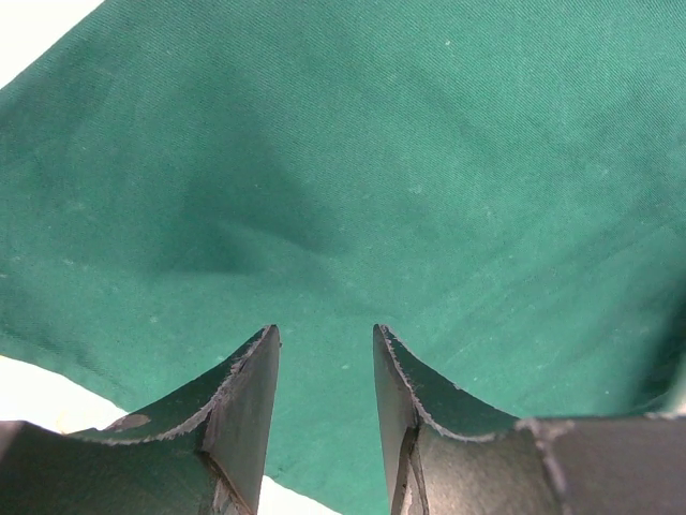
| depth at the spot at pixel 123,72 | 119 mm |
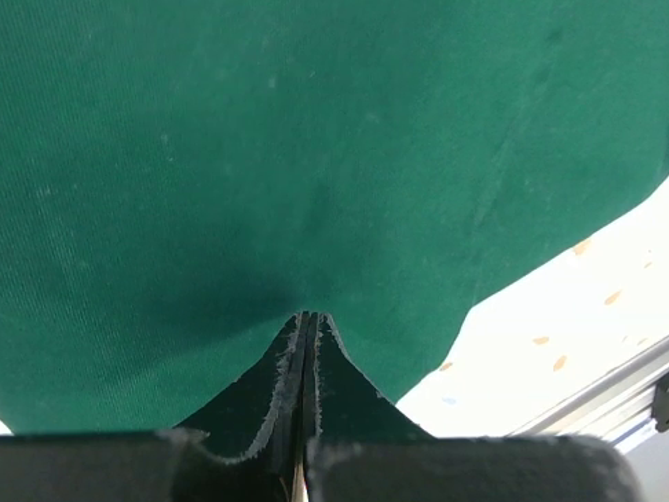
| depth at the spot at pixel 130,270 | 147 mm |
